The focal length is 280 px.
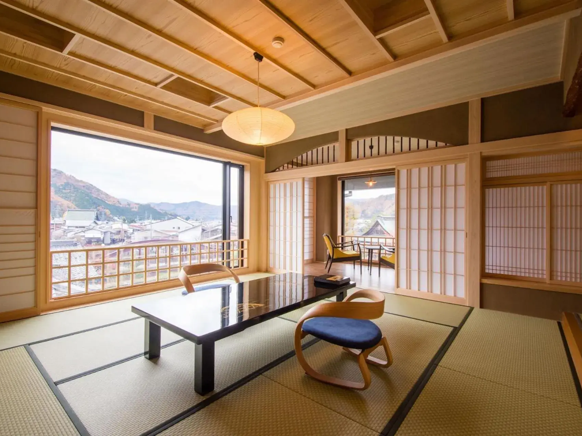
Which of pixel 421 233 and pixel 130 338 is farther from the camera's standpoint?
pixel 421 233

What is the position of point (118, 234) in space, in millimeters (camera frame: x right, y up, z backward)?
(-2600, -254, -4267)

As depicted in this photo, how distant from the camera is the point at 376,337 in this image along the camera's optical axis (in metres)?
1.91

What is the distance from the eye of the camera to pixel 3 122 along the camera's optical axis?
296cm

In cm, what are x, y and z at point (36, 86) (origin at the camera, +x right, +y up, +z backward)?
(-284, 148, -317)

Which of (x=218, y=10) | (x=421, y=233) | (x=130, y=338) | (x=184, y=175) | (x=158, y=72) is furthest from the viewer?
(x=184, y=175)

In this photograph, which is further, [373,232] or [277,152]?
[373,232]

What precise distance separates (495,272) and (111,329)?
174 inches

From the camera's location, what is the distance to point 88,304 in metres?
3.54

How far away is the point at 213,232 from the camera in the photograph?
547cm

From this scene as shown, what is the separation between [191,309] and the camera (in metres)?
2.15

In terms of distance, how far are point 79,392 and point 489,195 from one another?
4.47 meters

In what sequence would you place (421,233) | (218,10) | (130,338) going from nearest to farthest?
(218,10) → (130,338) → (421,233)

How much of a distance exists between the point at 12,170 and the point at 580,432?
16.4ft

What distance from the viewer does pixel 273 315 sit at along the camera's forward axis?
212 cm

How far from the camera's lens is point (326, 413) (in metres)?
1.60

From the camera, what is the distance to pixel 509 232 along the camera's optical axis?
3.51m

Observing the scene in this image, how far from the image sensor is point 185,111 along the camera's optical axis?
160 inches

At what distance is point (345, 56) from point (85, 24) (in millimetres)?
2242

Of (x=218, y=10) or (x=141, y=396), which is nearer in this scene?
(x=141, y=396)

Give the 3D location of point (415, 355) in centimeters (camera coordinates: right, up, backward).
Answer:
(100, -111, -229)

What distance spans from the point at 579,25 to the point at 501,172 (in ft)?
5.99

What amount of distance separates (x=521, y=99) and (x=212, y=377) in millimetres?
4165
